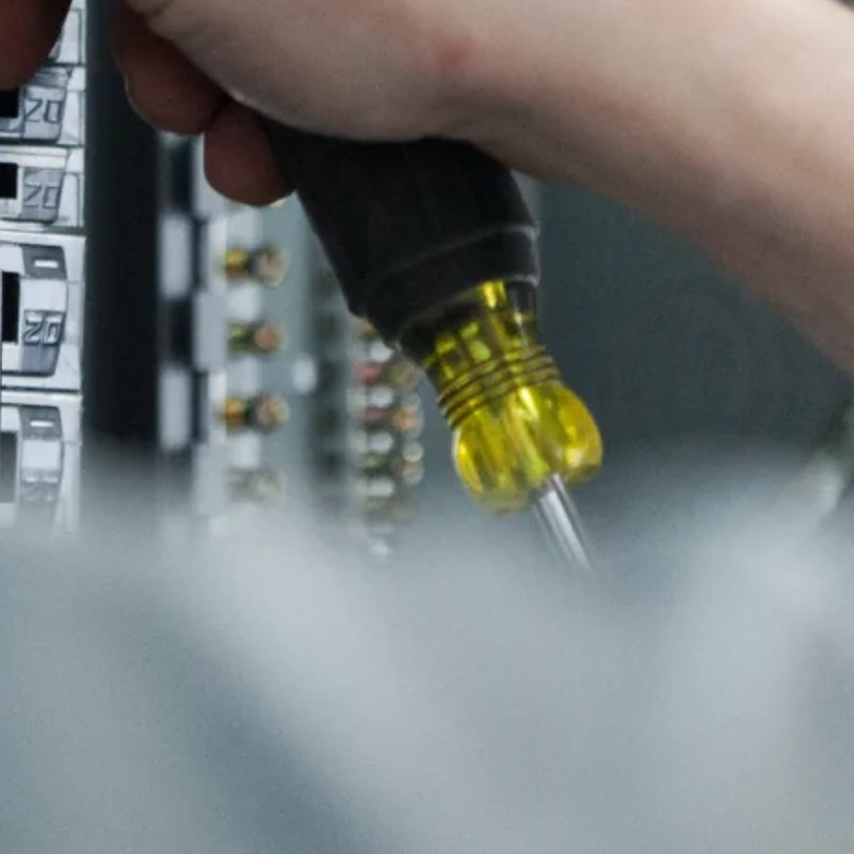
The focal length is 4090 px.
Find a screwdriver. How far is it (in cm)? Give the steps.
Pixel: (455, 309)
Endpoints: (337, 139), (588, 566)
Size in pixels = √((588 - 337)² + (566 - 139)²) = 495 px
Real size ≈ 7.8 cm
Depth = focal length · real size / size in pixels = 4090 · 7.8 / 495 = 64.4 cm
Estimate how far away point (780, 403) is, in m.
0.800
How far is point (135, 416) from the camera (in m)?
0.796
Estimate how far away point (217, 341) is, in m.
0.800
